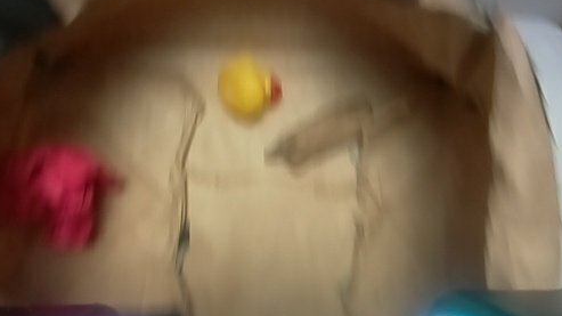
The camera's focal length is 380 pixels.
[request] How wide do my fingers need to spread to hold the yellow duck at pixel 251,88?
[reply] 3.3 cm
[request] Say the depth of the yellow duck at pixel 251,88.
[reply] 20.5 cm
